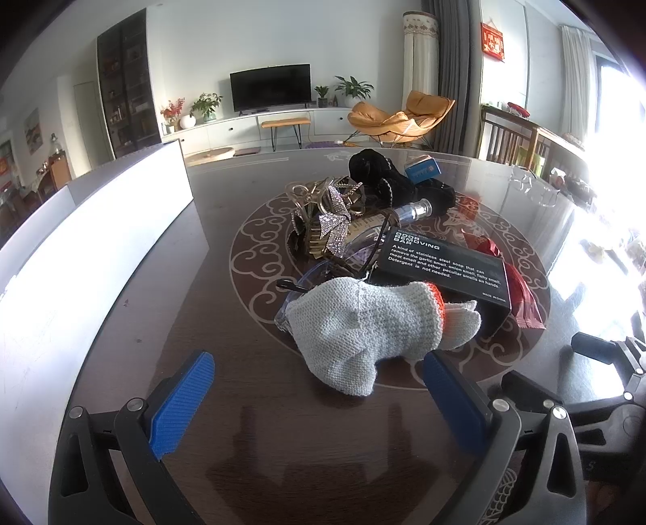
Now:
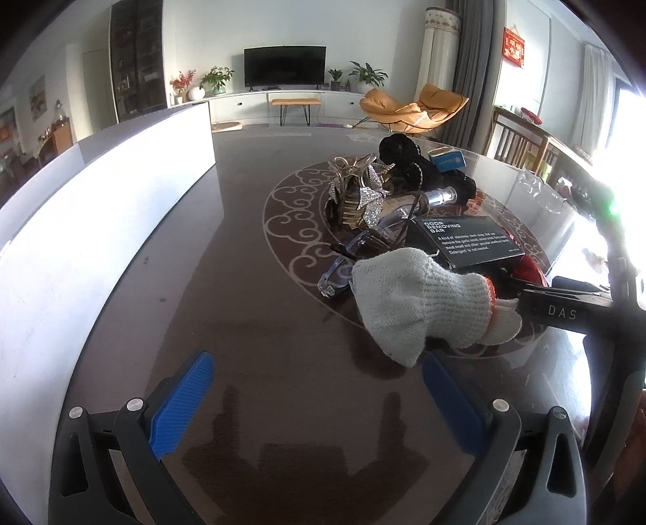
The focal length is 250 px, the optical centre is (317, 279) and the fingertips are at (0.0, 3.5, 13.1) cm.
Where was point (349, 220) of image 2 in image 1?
[314, 249]
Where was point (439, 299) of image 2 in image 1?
[379, 324]
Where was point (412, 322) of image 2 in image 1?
[355, 355]
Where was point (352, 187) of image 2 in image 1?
[317, 214]
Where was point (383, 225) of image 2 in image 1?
[349, 250]
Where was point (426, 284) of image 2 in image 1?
[361, 312]
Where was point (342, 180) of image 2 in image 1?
[303, 209]
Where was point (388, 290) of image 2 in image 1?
[320, 330]
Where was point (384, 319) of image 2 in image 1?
[324, 360]
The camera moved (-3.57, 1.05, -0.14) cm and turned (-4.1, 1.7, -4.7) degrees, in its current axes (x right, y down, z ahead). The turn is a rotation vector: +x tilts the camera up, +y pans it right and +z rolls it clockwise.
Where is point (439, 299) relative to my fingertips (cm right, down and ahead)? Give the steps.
Same point in image 1: (379, 324)
Lens distortion: too large to triangulate
Estimated depth ≈ 11.4 cm
Right of the camera ≈ 6.2 cm
Down from the camera ≈ 1.0 cm
Offset = (right, down, depth) − fingertips = (6.2, 1.0, 11.4) − (0.0, 3.5, 13.1) = (6.2, -2.5, -1.7) cm
Between the fingers? no
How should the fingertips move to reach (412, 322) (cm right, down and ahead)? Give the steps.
Same point in image 1: (355, 355)
Lens distortion: small
Without the rotation = (355, 355) rotated by (4.1, -1.7, 4.7) degrees = (341, 338)
Parallax in x = 341 − 412 = -71 px
Pixels from centre = 341 − 317 = 24 px
Depth = (focal length × move right − pixels from centre × move ahead) ÷ parallax = (250 × (-3.57) − 24 × (-0.14)) ÷ (-71) = (-892.5 − (-3.36)) ÷ (-71) = -889.14 ÷ (-71) = 12.5 cm
Right of the camera ≈ 5.1 cm
Down from the camera ≈ 2.3 cm
Offset = (right, down, depth) − fingertips = (5.1, 2.3, 12.5) − (0.0, 3.5, 13.1) = (5.1, -1.2, -0.6) cm
Between the fingers? no
